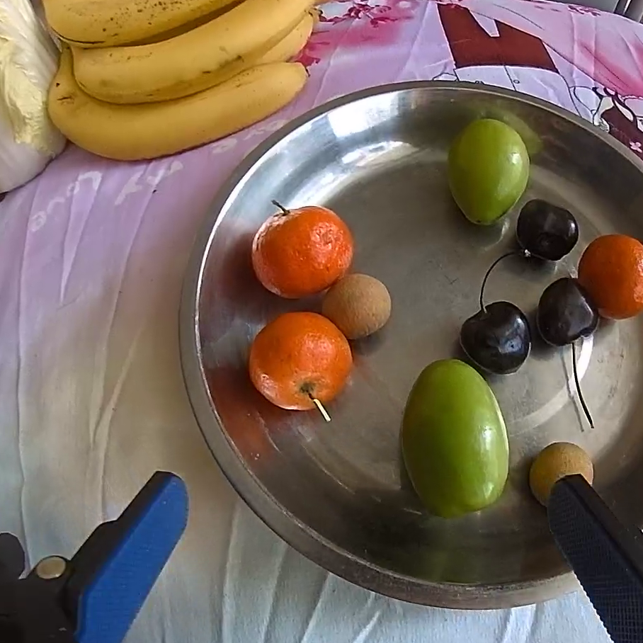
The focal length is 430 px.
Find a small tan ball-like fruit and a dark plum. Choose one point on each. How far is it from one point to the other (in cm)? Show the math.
Small tan ball-like fruit: at (357, 304), depth ≈ 16.6 cm
Dark plum: at (547, 226), depth ≈ 17.4 cm
Gap across the image ≈ 9.0 cm
Depth gap = 17.4 - 16.6 = 0.8 cm
Straight-line distance = √(gap across the image² + depth gap²) = √(9.0² + 0.8²) = 9.0 cm
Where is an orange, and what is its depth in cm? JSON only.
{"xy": [617, 268], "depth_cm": 15.7}
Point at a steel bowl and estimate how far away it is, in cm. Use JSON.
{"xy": [330, 489], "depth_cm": 15.5}
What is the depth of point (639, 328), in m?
0.18
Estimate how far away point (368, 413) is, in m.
0.17
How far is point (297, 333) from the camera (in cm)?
14.9
